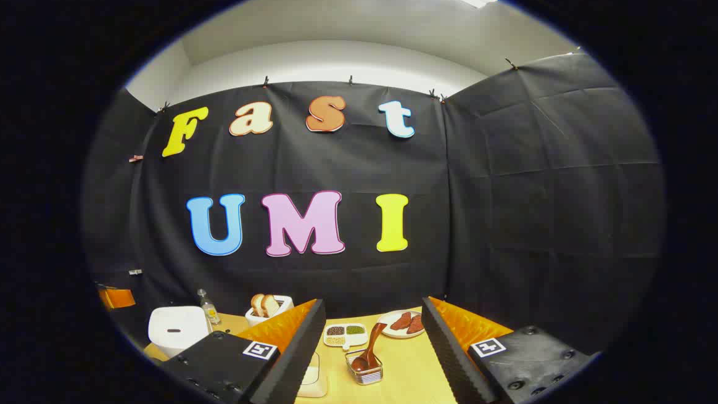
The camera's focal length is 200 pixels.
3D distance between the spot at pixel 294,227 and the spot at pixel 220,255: 40.7 cm
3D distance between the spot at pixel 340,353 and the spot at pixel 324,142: 103.1 cm
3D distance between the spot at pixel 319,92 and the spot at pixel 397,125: 52.0 cm
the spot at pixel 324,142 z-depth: 94.2 cm
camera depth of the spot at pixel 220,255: 72.1 cm
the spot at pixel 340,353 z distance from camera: 46.5 cm
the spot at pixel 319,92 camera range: 96.9 cm
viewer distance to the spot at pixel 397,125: 107.8 cm
